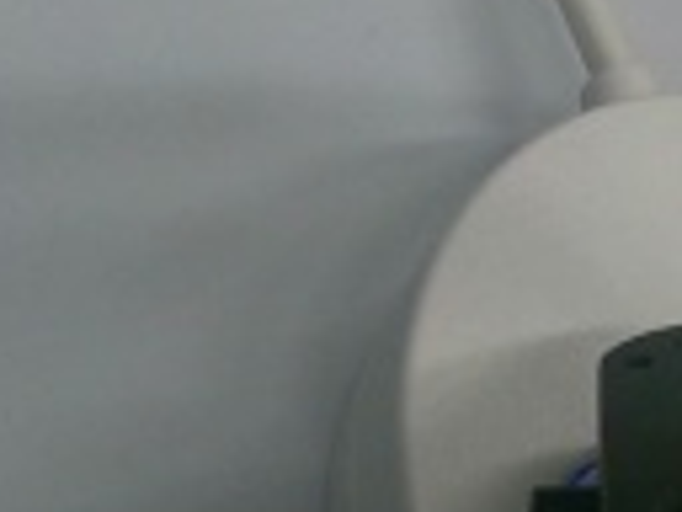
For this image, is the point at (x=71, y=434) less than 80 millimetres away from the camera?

no

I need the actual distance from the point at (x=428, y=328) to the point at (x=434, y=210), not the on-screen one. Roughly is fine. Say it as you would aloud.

forty-seven millimetres

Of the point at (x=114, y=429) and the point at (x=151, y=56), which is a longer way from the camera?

the point at (x=151, y=56)

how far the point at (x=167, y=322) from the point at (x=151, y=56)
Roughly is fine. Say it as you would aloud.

thirty-eight millimetres

